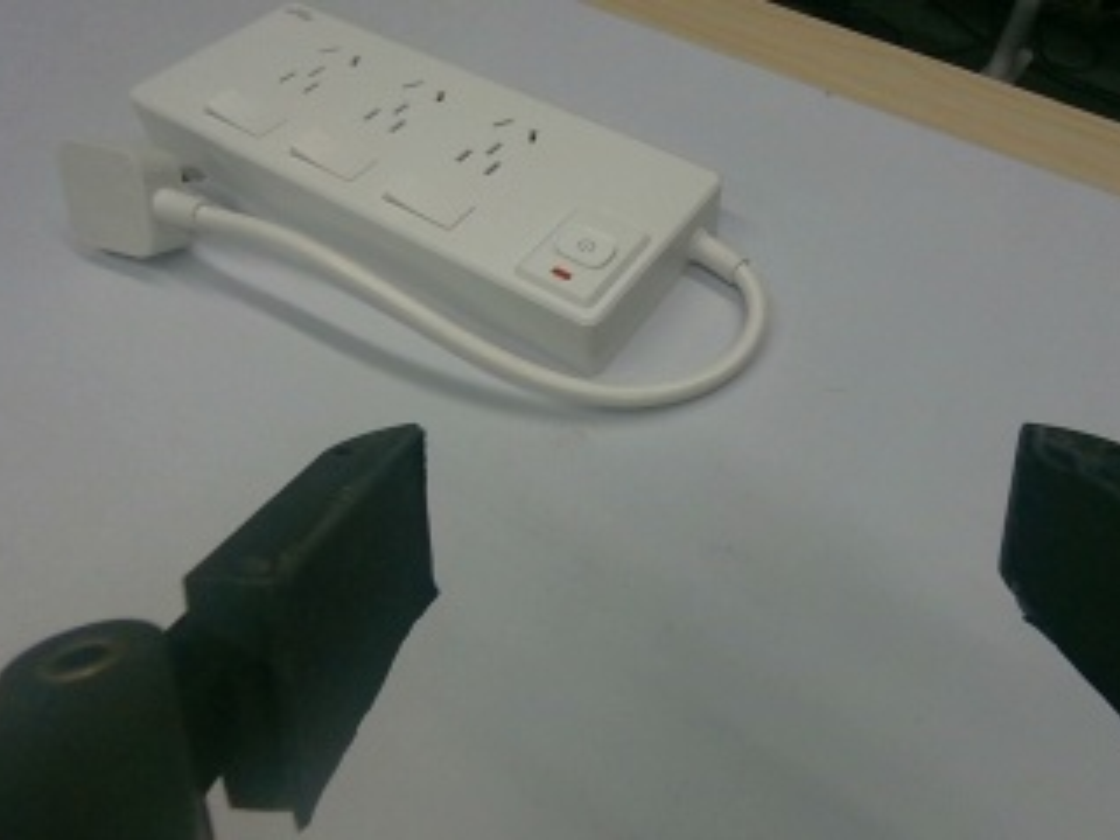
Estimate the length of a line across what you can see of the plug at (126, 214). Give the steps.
Physical size ≈ 3.6 cm
Endpoints: (116, 145), (133, 255)
Size in pixels = √((133 - 116)² + (255 - 145)²) = 111 px
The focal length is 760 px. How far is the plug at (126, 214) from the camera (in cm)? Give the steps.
Depth = focal length × physical size / size in pixels = 760 × 3.6 / 111 = 24.6 cm
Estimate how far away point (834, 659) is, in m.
0.196
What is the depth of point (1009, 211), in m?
0.303
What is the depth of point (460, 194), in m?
0.259
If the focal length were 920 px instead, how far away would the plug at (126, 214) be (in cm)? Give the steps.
Depth = focal length × physical size / size in pixels = 920 × 3.6 / 111 = 29.8 cm
